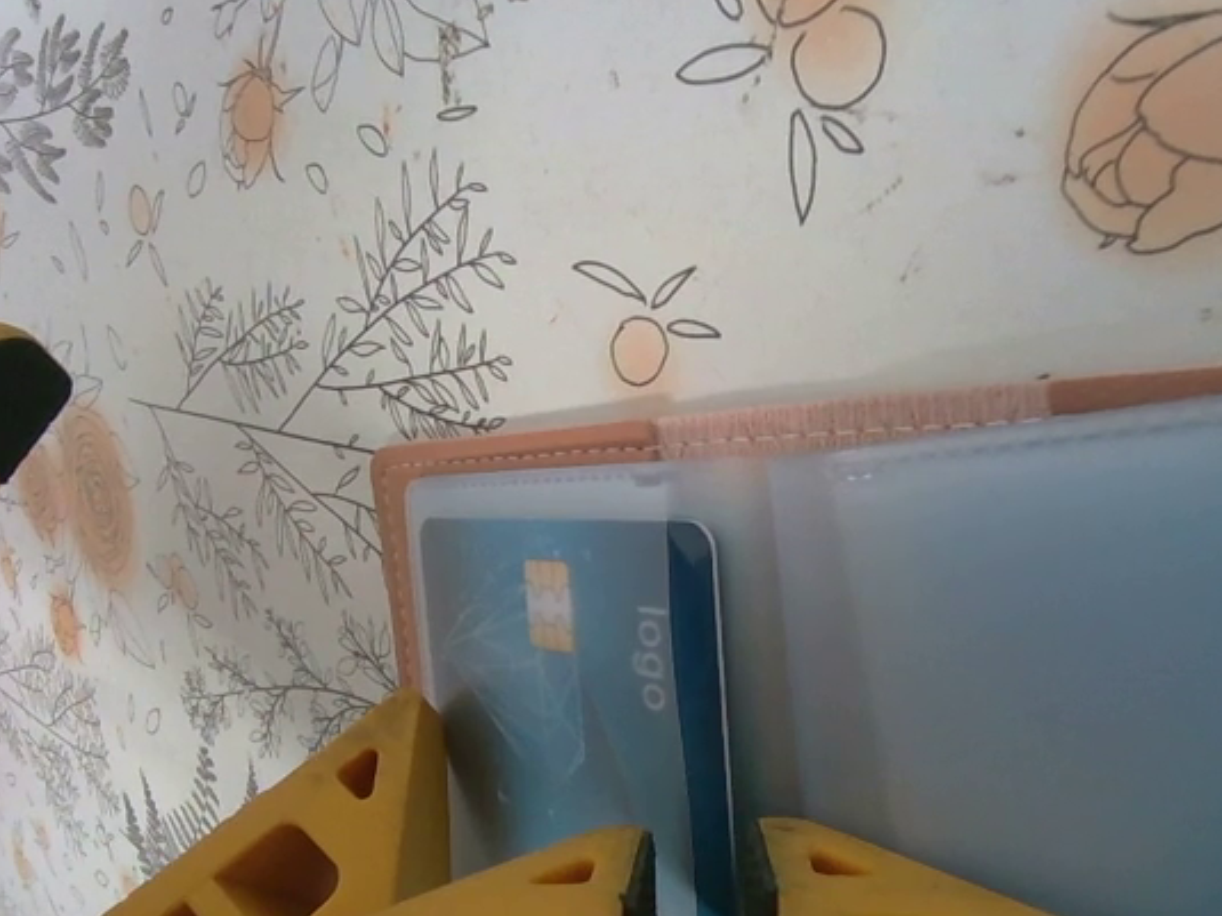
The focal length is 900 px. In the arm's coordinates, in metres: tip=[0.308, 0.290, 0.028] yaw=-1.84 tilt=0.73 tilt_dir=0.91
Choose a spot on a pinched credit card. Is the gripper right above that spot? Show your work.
Pinched credit card: pixel (563, 681)
Going straight down, the gripper lands at: (732, 847)
Error right in the image ≈ -0.024 m
Error up in the image ≈ 0.013 m
Image right, in the arm's axes = (cos(yaw), sin(yaw)) = (cos(-1.84), sin(-1.84)) = (-0.266, -0.964)
Image up, in the arm's axes = (-sin(yaw), cos(yaw)) = (0.964, -0.266)
Move = error right × image right + error up × image up = -0.024 × (-0.266, -0.964) + 0.013 × (0.964, -0.266) = (0.019, 0.020) m
Target = tip + move = (0.308, 0.290) + (0.019, 0.020) = (0.327, 0.310) m
Distance to move = √(0.019² + 0.020²) = 0.028 m
Lined up (within 0.02 m)? 0.028 ≥ 0.02, so no
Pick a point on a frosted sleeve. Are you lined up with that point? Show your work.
Frosted sleeve: pixel (1106, 725)
Going straight down, the gripper lands at: (732, 847)
Error right in the image ≈ 0.035 m
Error up in the image ≈ 0.021 m
Image right, in the arm's axes = (cos(yaw), sin(yaw)) = (cos(-1.84), sin(-1.84)) = (-0.266, -0.964)
Image up, in the arm's axes = (-sin(yaw), cos(yaw)) = (0.964, -0.266)
Move = error right × image right + error up × image up = 0.035 × (-0.266, -0.964) + 0.021 × (0.964, -0.266) = (0.011, -0.039) m
Target = tip + move = (0.308, 0.290) + (0.011, -0.039) = (0.319, 0.251) m
Distance to move = √(0.011² + (-0.039)²) = 0.041 m
Lined up (within 0.02 m)? 0.041 ≥ 0.02, so no
